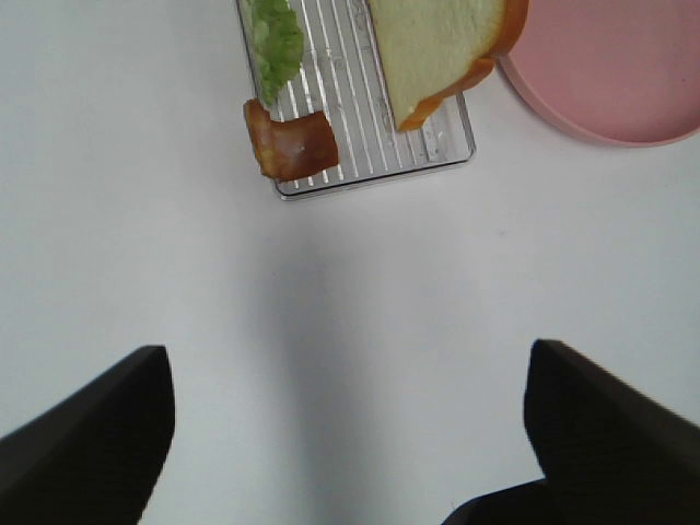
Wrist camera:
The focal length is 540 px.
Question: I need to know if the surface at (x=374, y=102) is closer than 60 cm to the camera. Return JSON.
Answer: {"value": true}

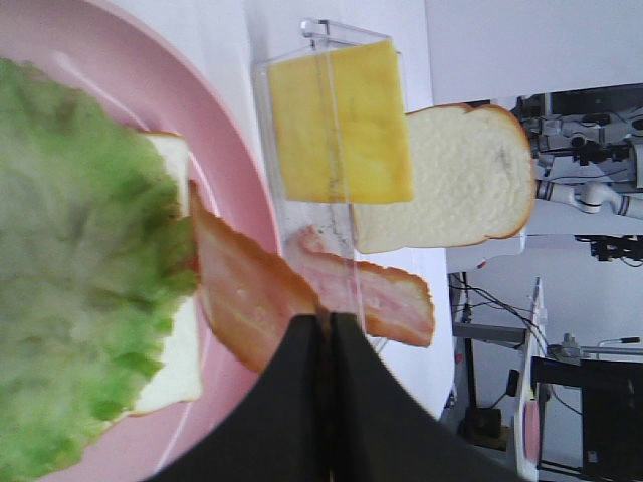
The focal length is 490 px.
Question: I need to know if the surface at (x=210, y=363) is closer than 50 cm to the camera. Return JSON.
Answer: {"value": true}

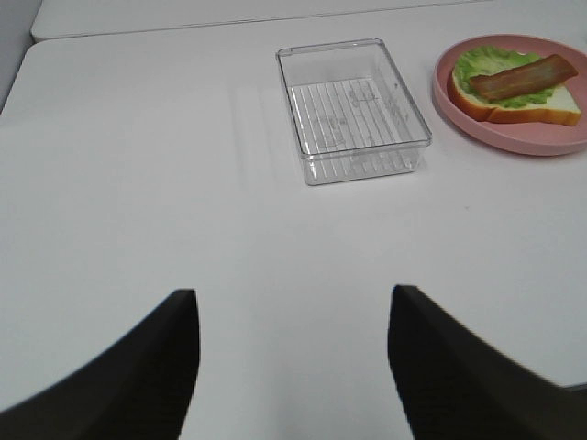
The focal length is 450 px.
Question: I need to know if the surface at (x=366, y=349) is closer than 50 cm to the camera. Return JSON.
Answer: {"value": true}

